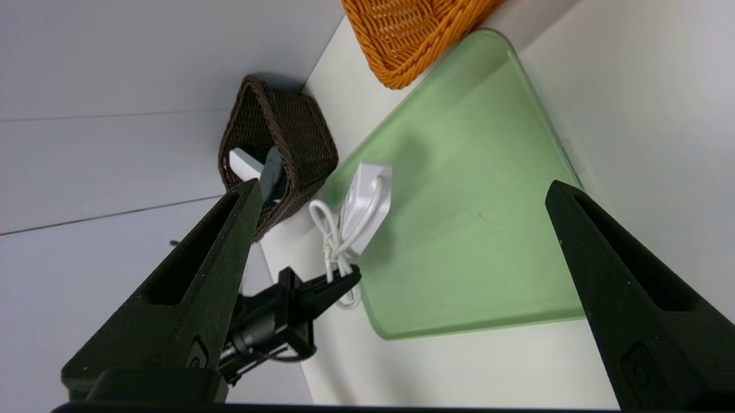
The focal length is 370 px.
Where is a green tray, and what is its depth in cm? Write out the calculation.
Pixel: (463, 265)
Edges: (414, 90), (501, 326)
Span in the image = sqrt((501 - 414)**2 + (326 - 90)**2) = 252 px
True span ~ 27.2 cm
Distance from the camera = focal length * true span / span in the image = 370 * 27.2 / 252 = 39.9 cm
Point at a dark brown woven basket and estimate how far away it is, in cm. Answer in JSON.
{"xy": [277, 118], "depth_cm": 51.5}
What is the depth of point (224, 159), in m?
0.721
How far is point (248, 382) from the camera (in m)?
0.836
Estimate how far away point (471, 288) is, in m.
0.410
